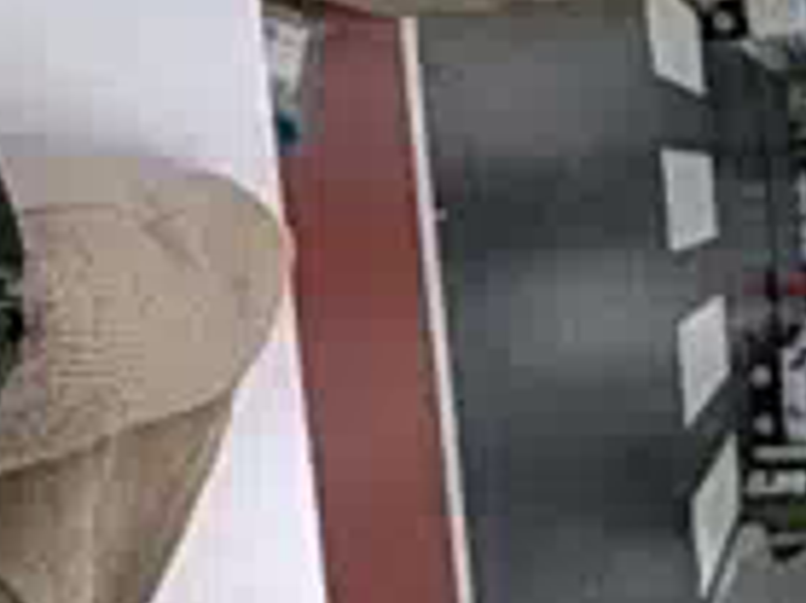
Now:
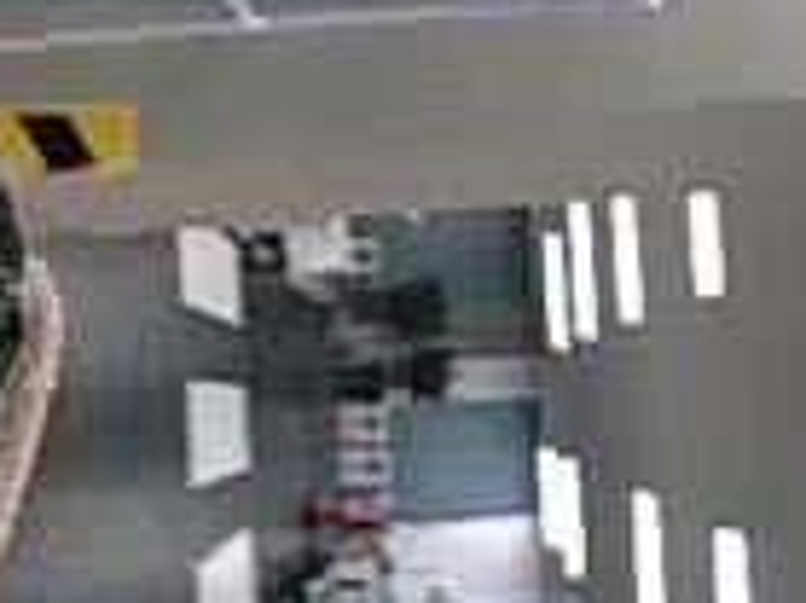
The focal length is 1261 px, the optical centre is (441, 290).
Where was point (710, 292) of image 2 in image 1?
out of view
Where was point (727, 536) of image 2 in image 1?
out of view
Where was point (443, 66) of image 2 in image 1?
out of view
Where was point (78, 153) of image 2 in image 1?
out of view
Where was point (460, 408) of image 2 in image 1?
out of view
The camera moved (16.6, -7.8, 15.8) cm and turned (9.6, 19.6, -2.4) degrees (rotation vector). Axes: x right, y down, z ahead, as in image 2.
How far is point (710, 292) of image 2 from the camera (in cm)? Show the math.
Match in image 1: out of view, so can't triangulate
Estimated depth: about 642.8 cm
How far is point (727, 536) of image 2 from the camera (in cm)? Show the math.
Match in image 1: out of view, so can't triangulate
Estimated depth: about 634.0 cm
